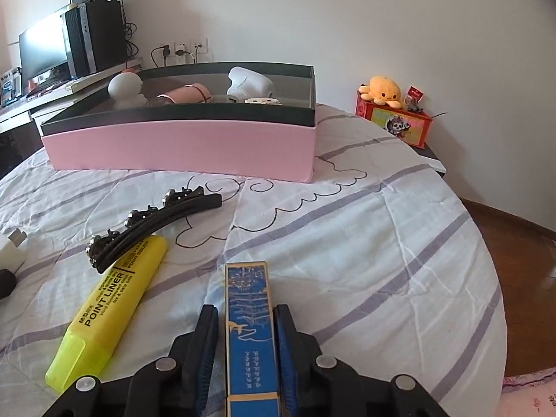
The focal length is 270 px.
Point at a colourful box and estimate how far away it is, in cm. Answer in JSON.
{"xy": [254, 409], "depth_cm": 7.7}
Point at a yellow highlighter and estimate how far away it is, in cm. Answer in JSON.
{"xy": [95, 330], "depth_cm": 10.3}
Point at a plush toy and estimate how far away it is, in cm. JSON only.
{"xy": [382, 90], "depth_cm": 84.1}
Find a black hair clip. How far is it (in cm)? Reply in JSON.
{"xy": [182, 203], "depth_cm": 15.8}
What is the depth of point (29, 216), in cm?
18.3
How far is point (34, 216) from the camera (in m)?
0.18
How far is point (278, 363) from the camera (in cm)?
9.1
